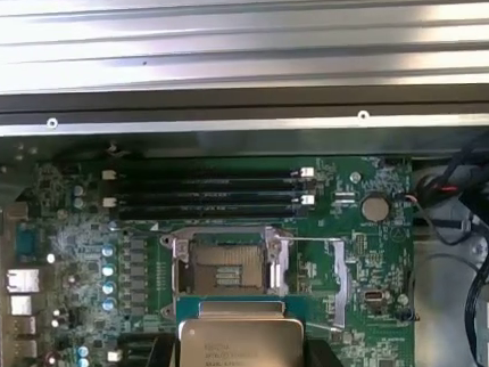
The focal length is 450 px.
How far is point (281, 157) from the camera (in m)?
0.34
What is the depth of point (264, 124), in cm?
19.5
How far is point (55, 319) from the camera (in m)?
0.35
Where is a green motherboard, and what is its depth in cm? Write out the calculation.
Location: (106, 225)
Opposite edges: (47, 277), (411, 276)
Apparent size = √((411 − 47)² + (277 − 276)²) = 364 px
Real size ≈ 28.1 cm
Distance from the camera = focal length × real size / apparent size = 450 × 28.1 / 364 = 34.7 cm
